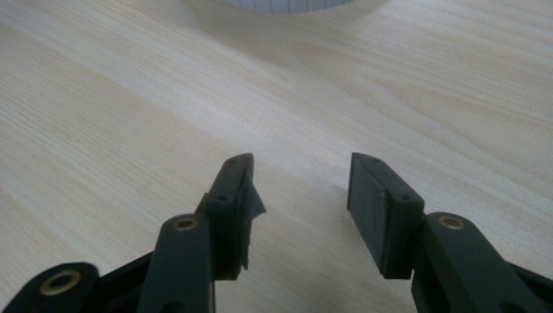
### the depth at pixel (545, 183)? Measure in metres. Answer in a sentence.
The distance between the lens and pixel (545, 183) is 0.118 metres.

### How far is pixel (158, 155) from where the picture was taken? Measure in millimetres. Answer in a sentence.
Pixel (158, 155) sits 148 millimetres from the camera.

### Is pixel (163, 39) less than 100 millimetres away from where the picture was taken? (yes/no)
No

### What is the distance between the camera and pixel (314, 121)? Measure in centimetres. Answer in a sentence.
Looking through the camera, pixel (314, 121) is about 14.1 centimetres away.

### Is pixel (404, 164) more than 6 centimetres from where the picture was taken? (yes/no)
Yes

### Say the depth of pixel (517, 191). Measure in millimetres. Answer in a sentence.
The depth of pixel (517, 191) is 119 millimetres.

